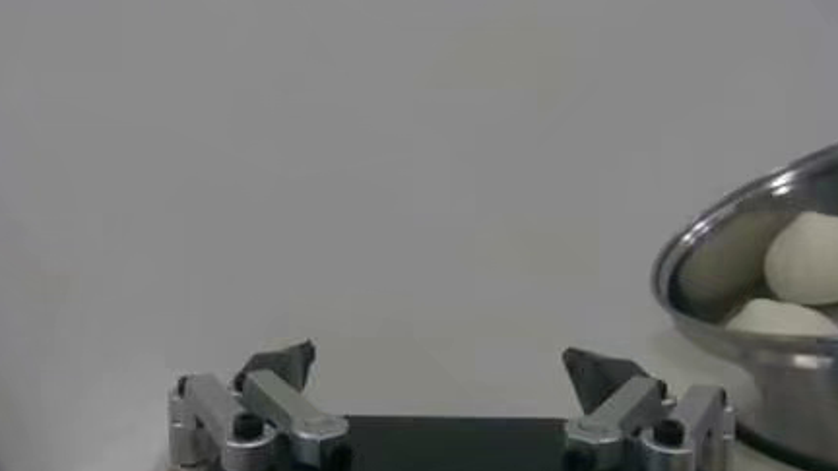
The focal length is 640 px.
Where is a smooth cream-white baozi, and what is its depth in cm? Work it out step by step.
Pixel: (829, 256)
Edges: (829, 216), (829, 303)
Size in pixels = 303 - 216 = 87 px
Physical size ≈ 6.0 cm
Distance = focal length · physical size / size in pixels = 640 · 6.0 / 87 = 44.1 cm
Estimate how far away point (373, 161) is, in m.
0.656
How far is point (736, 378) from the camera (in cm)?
31.8
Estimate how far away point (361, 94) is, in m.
0.647
